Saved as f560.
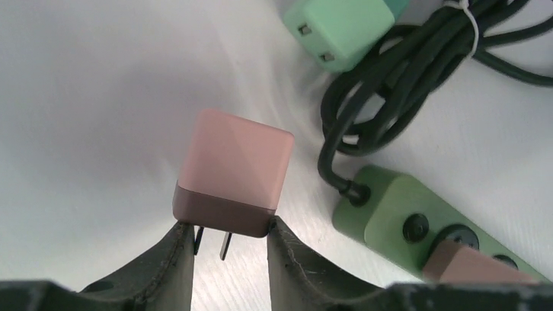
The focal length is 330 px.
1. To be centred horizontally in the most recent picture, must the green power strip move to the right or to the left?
Left
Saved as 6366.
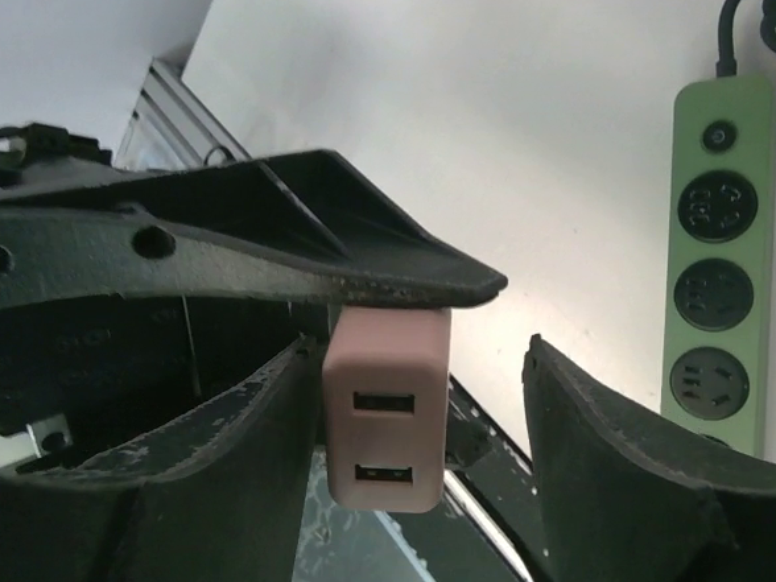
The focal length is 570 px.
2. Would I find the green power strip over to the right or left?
Right
